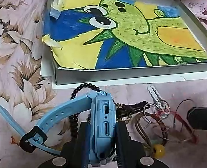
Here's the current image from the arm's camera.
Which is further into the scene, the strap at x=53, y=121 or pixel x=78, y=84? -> Pixel x=78, y=84 lies farther out.
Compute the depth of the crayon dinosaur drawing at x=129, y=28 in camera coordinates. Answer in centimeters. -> About 35.0 cm.
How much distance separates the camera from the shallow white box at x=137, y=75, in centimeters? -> 26.6 cm.
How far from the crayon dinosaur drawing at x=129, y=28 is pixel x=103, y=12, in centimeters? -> ~6.9 cm
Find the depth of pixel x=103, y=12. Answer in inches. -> Looks like 14.4 in.
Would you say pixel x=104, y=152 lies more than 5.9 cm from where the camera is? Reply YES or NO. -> YES
